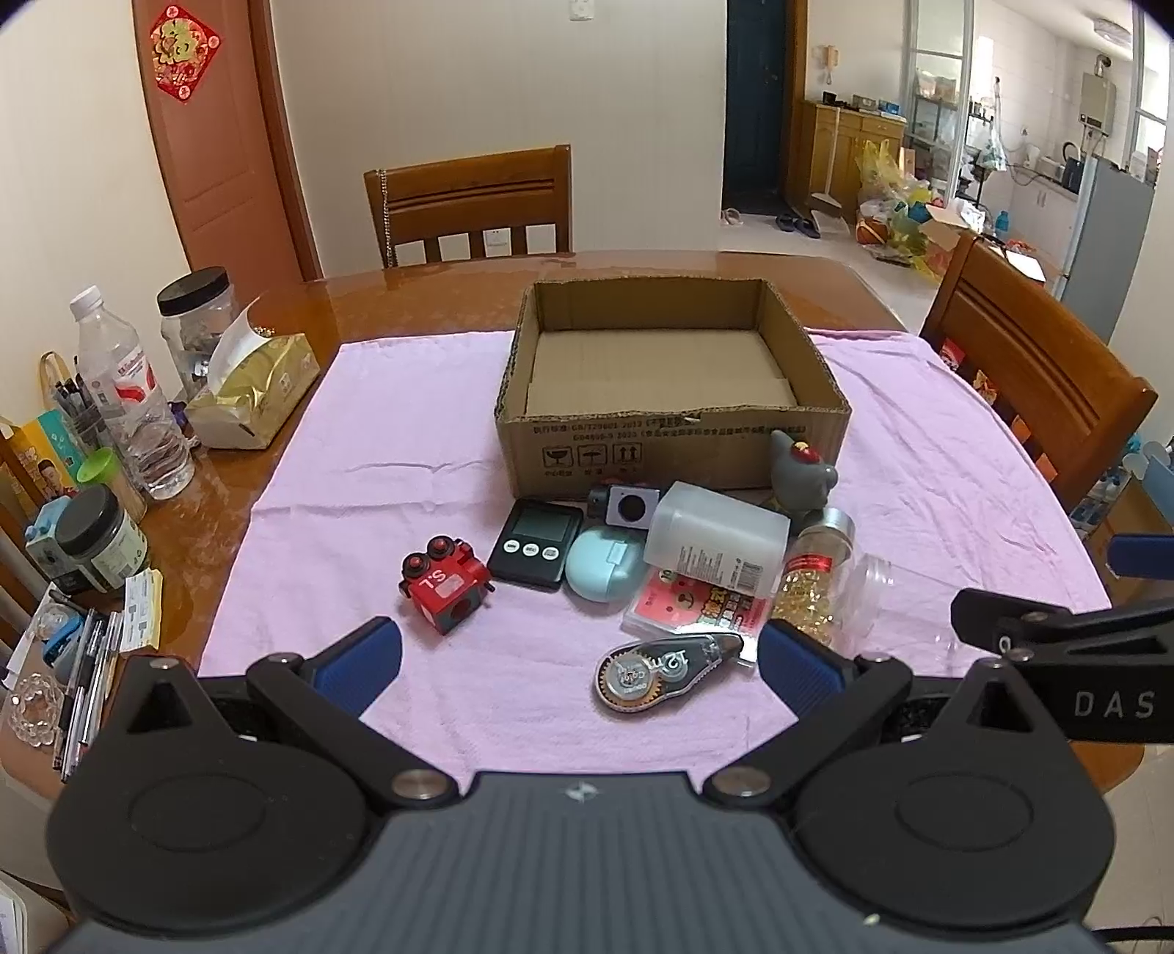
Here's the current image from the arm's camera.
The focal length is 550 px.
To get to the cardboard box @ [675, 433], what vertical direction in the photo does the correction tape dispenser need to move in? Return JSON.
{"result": "up"}
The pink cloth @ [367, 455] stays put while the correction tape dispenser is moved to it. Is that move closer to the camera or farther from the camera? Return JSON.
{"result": "farther"}
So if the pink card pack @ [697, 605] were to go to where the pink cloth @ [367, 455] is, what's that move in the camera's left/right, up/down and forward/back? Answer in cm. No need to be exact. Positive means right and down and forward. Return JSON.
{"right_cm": -26, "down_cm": -10, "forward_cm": 13}
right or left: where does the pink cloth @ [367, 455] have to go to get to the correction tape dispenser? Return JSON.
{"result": "right"}
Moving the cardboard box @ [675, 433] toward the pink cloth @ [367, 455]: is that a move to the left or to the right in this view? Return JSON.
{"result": "left"}
